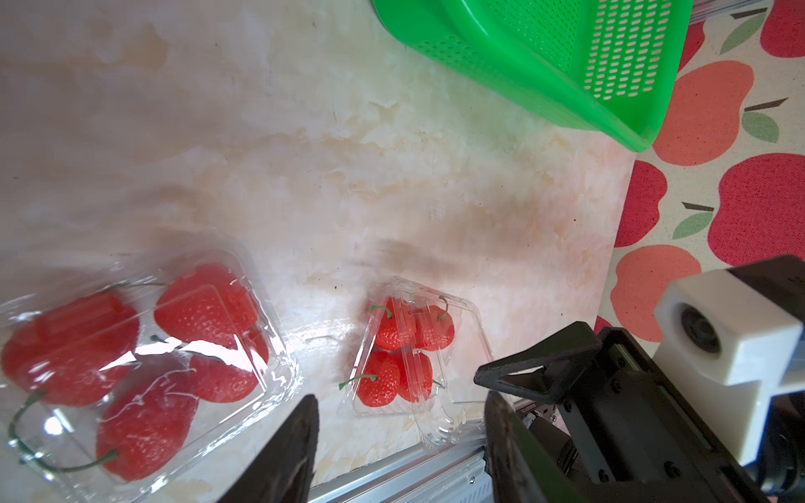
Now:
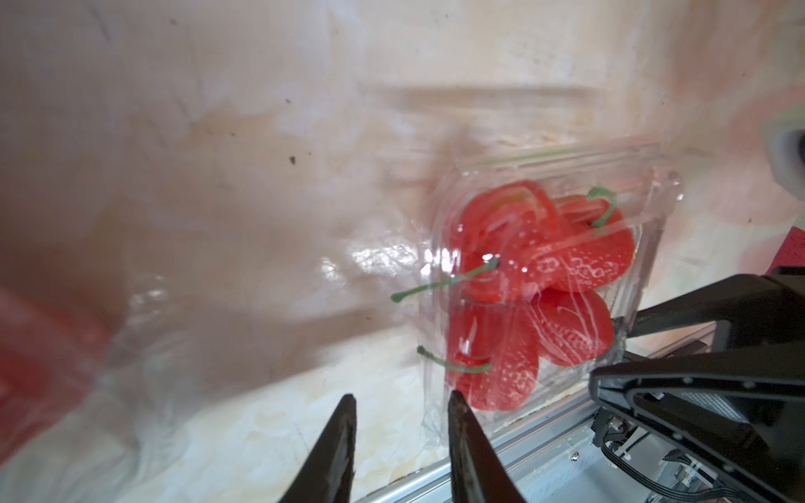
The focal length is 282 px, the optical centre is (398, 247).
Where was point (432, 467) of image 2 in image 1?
[376, 466]
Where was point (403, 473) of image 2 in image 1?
[358, 465]
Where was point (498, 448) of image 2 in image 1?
[417, 460]
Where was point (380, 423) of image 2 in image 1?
[350, 421]
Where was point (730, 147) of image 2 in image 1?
[532, 276]
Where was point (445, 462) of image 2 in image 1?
[384, 462]
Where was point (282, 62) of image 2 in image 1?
[338, 257]
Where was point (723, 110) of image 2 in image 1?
[522, 260]
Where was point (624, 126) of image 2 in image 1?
[469, 269]
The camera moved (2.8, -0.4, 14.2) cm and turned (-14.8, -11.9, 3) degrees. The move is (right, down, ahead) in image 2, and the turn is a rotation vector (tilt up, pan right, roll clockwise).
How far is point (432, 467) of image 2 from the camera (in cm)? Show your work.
In image 1: (376, 466)
Lens distortion: small, but non-square pixels can throw off triangulation
Estimated depth ≈ 17.0 cm
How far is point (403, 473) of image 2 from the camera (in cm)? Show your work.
In image 1: (358, 465)
Lens distortion: small, but non-square pixels can throw off triangulation
Estimated depth ≈ 15.8 cm
